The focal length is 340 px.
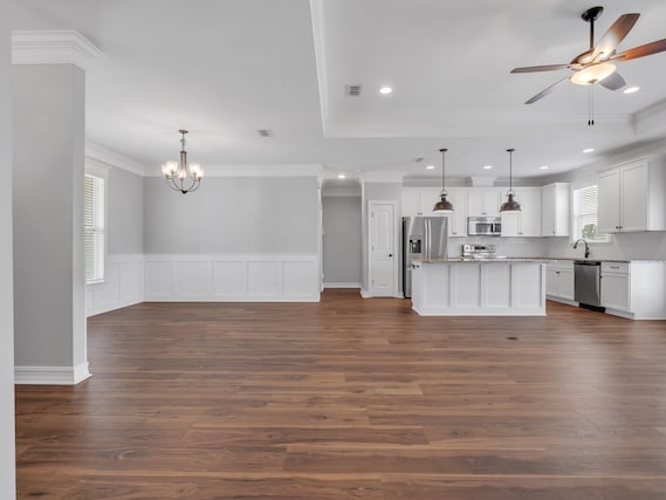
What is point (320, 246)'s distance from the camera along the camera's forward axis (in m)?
7.26

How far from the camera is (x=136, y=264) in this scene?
676 centimetres

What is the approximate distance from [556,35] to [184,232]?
665 centimetres

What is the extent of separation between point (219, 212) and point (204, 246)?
770mm

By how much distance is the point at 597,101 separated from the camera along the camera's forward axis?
4.39 metres

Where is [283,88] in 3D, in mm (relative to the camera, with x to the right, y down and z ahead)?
(-513, -1692, 3540)

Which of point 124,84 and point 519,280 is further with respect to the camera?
point 519,280

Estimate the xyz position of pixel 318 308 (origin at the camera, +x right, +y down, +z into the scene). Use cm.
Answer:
(-25, 108, 621)

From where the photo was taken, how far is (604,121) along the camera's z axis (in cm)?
494

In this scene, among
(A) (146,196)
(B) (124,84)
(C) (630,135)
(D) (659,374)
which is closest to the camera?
(D) (659,374)

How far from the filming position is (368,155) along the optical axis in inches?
236

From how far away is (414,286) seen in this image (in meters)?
6.07

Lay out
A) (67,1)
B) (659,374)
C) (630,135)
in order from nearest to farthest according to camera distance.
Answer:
(67,1)
(659,374)
(630,135)

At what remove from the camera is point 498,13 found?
269 cm

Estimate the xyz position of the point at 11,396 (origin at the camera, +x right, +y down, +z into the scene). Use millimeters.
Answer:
(-894, 407, 952)

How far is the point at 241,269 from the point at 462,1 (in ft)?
18.9

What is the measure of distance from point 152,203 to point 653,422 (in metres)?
7.82

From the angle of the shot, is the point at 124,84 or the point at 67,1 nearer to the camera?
the point at 67,1

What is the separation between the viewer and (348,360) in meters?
3.32

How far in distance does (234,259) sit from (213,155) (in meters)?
2.09

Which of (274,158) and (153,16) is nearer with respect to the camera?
(153,16)

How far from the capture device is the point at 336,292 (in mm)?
8546

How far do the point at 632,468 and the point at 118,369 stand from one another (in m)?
3.73
